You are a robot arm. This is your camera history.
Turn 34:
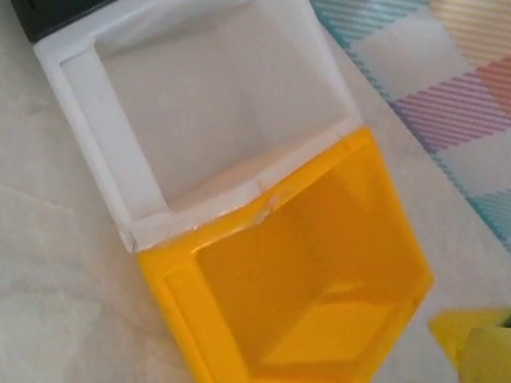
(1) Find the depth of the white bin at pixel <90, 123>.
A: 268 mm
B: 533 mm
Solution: A
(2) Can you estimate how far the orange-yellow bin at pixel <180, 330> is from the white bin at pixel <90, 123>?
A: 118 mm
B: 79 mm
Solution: A
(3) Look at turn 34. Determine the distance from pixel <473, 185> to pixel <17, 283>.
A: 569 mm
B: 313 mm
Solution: A
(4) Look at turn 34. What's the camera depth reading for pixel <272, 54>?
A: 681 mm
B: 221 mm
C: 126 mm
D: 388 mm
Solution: D
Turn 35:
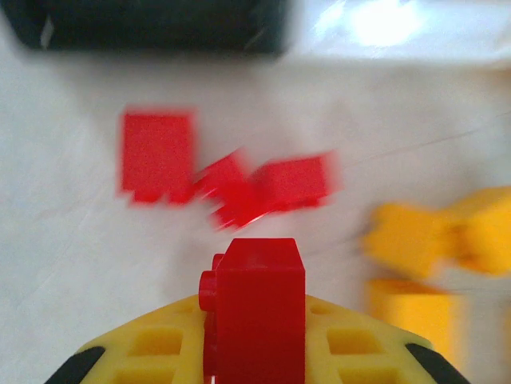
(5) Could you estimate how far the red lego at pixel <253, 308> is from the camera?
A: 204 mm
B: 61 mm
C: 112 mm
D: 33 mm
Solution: B
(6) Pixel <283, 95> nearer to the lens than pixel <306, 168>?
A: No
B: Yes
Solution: A
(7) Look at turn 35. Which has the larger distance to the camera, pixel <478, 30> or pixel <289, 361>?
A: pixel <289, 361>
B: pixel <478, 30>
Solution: B
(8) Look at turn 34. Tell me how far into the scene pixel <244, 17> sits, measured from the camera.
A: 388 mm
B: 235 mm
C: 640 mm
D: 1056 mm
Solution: A
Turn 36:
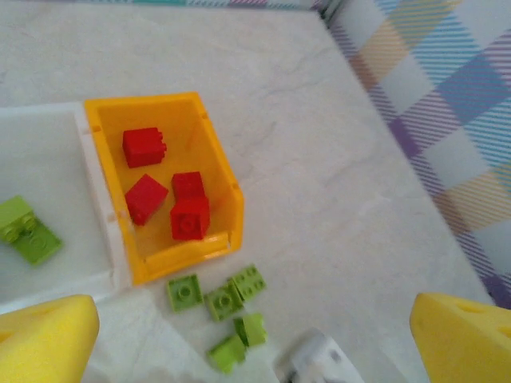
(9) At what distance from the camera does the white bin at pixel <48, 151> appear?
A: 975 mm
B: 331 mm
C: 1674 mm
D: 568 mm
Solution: B
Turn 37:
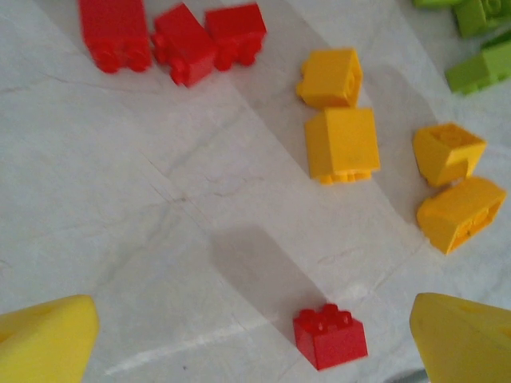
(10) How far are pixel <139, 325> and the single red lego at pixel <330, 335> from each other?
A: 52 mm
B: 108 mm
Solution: B
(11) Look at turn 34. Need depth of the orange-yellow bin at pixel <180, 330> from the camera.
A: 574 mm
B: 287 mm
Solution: B
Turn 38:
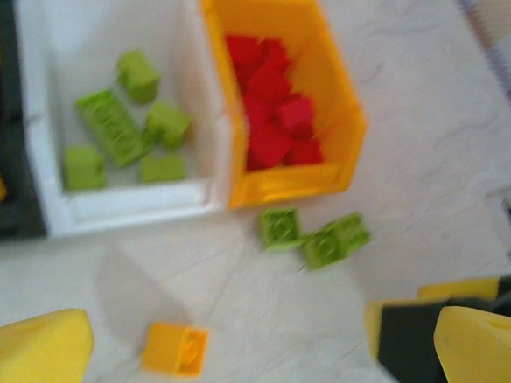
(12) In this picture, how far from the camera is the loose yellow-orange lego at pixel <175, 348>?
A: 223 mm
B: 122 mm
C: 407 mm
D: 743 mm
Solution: A
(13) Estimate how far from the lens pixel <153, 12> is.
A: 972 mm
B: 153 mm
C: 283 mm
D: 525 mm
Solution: C
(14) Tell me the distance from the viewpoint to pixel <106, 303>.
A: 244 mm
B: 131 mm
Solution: A
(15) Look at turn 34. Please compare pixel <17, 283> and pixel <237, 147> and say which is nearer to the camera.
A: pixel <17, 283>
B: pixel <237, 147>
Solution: A
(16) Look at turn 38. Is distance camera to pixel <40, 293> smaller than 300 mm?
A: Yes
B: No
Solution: A
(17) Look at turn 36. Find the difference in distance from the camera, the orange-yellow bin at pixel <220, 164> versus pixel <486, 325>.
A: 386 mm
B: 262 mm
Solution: B
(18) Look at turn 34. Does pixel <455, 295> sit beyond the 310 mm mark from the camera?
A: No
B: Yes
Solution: B
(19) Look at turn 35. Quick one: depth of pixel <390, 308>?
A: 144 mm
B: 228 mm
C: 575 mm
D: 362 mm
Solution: A
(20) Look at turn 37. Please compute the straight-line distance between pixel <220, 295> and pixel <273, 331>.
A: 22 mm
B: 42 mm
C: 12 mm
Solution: B
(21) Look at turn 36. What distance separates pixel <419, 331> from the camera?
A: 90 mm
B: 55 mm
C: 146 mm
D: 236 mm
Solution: A
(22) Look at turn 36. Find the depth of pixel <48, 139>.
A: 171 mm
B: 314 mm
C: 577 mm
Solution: B
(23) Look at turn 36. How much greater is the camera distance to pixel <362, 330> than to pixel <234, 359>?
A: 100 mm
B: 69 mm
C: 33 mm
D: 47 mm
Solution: A
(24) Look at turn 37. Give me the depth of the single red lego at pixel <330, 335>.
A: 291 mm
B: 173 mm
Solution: B
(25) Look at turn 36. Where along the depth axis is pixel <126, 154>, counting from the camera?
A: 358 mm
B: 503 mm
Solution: A
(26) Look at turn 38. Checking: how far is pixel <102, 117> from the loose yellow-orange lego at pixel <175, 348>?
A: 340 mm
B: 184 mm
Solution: B
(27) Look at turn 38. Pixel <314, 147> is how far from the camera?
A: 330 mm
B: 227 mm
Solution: A
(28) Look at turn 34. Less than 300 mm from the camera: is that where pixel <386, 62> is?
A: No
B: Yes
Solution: A
